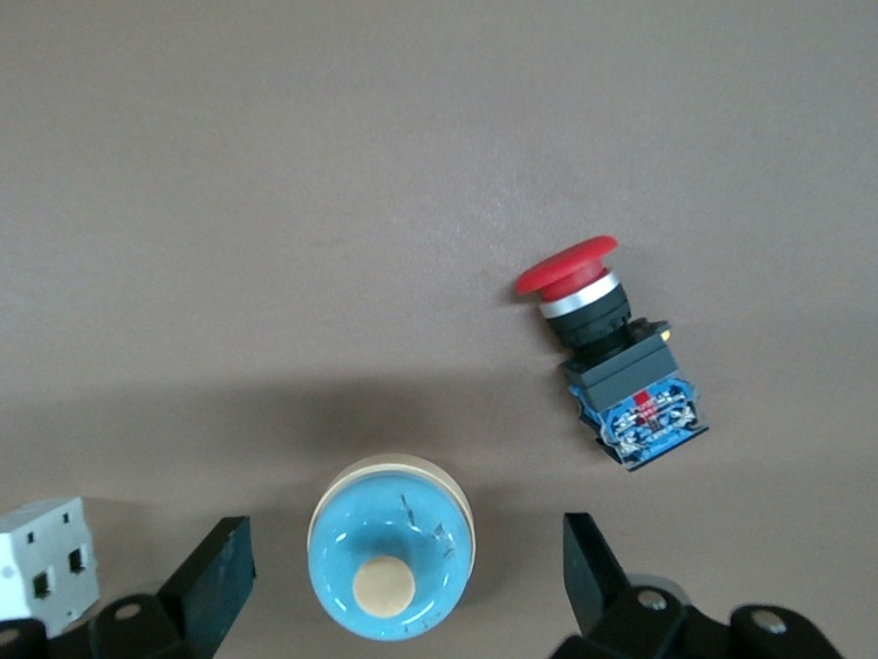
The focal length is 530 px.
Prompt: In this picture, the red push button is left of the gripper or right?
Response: right

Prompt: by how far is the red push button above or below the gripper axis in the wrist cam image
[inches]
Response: up 1.9

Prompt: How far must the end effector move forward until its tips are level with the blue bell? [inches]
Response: 0.3

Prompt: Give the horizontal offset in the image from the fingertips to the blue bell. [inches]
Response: left 0.2

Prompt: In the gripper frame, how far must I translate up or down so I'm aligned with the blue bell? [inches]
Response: down 0.5

